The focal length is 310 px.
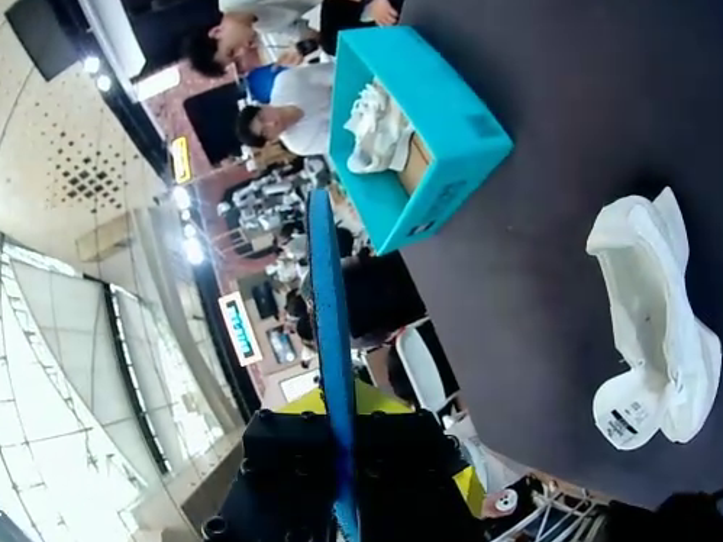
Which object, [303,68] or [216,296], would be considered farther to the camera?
[216,296]

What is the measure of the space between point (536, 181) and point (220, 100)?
674.4 cm

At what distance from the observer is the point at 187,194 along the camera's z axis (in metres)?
5.776

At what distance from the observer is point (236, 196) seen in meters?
4.076

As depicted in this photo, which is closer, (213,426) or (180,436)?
(180,436)

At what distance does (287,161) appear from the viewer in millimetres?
4954

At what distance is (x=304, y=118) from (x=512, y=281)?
50.95 inches

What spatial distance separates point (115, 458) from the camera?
2.991m

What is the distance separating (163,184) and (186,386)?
4.474 meters

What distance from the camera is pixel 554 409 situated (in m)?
0.452

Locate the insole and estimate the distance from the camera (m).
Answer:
(328, 306), 0.090 m

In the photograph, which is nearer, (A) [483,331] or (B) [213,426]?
(A) [483,331]

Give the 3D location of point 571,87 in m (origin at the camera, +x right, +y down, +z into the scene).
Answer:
(0.240, -0.204, 0.235)

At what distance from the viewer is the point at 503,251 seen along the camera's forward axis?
0.485 metres

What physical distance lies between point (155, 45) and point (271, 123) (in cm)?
577.6

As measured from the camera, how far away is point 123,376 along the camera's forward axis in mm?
4255

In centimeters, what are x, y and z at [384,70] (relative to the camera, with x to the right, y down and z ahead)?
(3.7, -28.4, 36.4)

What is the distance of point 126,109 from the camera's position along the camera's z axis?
423.1 centimetres
